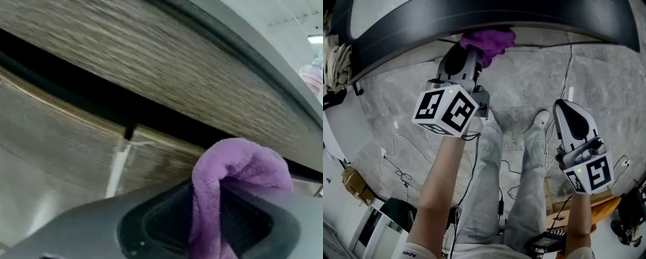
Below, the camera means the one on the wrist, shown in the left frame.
[request] What's the camera's distance to the purple cloth at pixel (239, 167)?
[reply] Approximately 3.4 in.
[request] Looking at this photo, what's the depth of point (270, 69)?
[reply] Approximately 2.6 in.
[request] Need depth of point (309, 44) from the camera.
[reply] Approximately 58.2 in.
